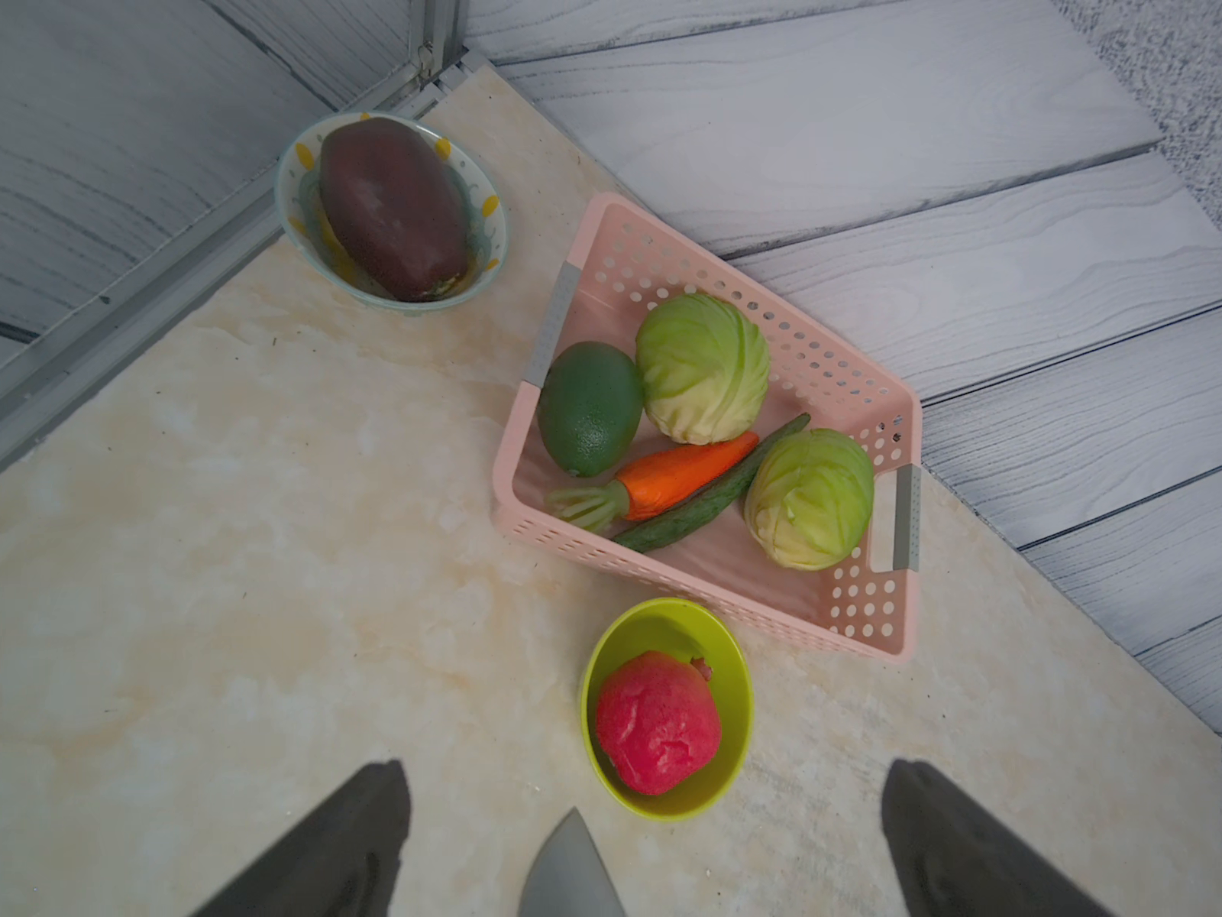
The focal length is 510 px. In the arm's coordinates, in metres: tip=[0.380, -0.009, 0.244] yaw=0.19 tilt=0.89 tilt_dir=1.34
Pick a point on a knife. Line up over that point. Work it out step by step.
Knife: at (570, 886)
Where the gripper would land: (447, 695)
Error right in the picture ≈ 0.075 m
Error up in the picture ≈ -0.096 m
Picture right, in the arm's axes = (cos(yaw), sin(yaw)) = (cos(0.19), sin(0.19)) = (0.982, 0.189)
Picture up, in the arm's axes = (-sin(yaw), cos(yaw)) = (-0.189, 0.982)
Move = error right × picture right + error up × picture up = 0.075 × (0.982, 0.189) + (-0.096) × (-0.189, 0.982) = (0.092, -0.080) m
Target = tip + move = (0.380, -0.009) + (0.092, -0.080) = (0.472, -0.089) m
Distance to move = √(0.092² + (-0.080)²) = 0.122 m
Lined up to begin with (within 0.02 m)? 0.122 ≥ 0.02, so no
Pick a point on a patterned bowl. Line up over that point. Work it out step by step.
Patterned bowl: at (300, 208)
Where the gripper would land: (447, 695)
Error right in the picture ≈ -0.105 m
Error up in the picture ≈ 0.235 m
Picture right, in the arm's axes = (cos(yaw), sin(yaw)) = (cos(0.19), sin(0.19)) = (0.982, 0.189)
Picture up, in the arm's axes = (-sin(yaw), cos(yaw)) = (-0.189, 0.982)
Move = error right × picture right + error up × picture up = -0.105 × (0.982, 0.189) + 0.235 × (-0.189, 0.982) = (-0.148, 0.211) m
Target = tip + move = (0.380, -0.009) + (-0.148, 0.211) = (0.232, 0.202) m
Distance to move = √((-0.148)² + 0.211²) = 0.258 m
Lined up to begin with (within 0.02 m)? 0.258 ≥ 0.02, so no
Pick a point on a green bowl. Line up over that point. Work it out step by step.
Green bowl: at (667, 625)
Where the gripper would land: (447, 695)
Error right in the picture ≈ 0.124 m
Error up in the picture ≈ 0.036 m
Picture right, in the arm's axes = (cos(yaw), sin(yaw)) = (cos(0.19), sin(0.19)) = (0.982, 0.189)
Picture up, in the arm's axes = (-sin(yaw), cos(yaw)) = (-0.189, 0.982)
Move = error right × picture right + error up × picture up = 0.124 × (0.982, 0.189) + 0.036 × (-0.189, 0.982) = (0.115, 0.059) m
Target = tip + move = (0.380, -0.009) + (0.115, 0.059) = (0.495, 0.050) m
Distance to move = √(0.115² + 0.059²) = 0.129 m
Lined up to begin with (within 0.02 m)? 0.129 ≥ 0.02, so no
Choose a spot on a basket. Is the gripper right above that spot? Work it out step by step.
Basket: at (850, 606)
Where the gripper would land: (447, 695)
Error right in the picture ≈ 0.273 m
Error up in the picture ≈ 0.051 m
Picture right, in the arm's axes = (cos(yaw), sin(yaw)) = (cos(0.19), sin(0.19)) = (0.982, 0.189)
Picture up, in the arm's axes = (-sin(yaw), cos(yaw)) = (-0.189, 0.982)
Move = error right × picture right + error up × picture up = 0.273 × (0.982, 0.189) + 0.051 × (-0.189, 0.982) = (0.258, 0.102) m
Target = tip + move = (0.380, -0.009) + (0.258, 0.102) = (0.638, 0.093) m
Distance to move = √(0.258² + 0.102²) = 0.277 m
Lined up (within 0.02 m)? 0.277 ≥ 0.02, so no
